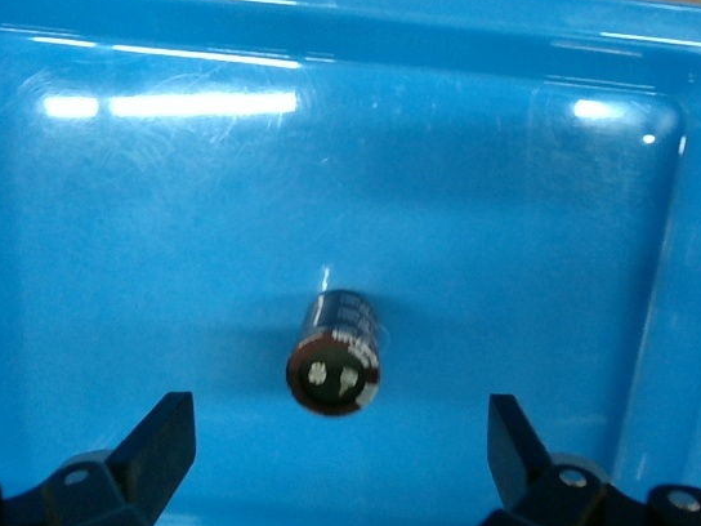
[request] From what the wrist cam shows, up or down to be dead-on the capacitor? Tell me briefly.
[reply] Direction: up.
